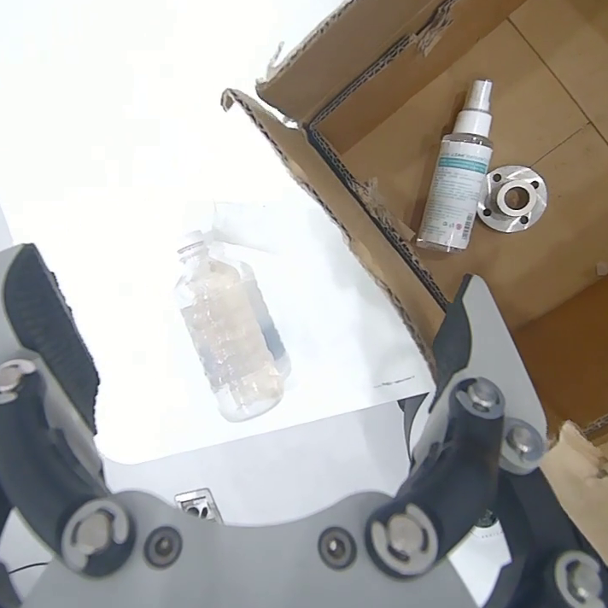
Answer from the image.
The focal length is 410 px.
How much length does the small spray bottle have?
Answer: approximately 14.1 centimeters
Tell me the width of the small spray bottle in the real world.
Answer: approximately 3.9 centimeters
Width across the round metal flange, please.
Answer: approximately 4.8 centimeters
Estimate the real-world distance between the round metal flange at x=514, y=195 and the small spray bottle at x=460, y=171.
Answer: approximately 6.0 centimeters
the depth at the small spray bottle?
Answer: approximately 31.9 centimeters
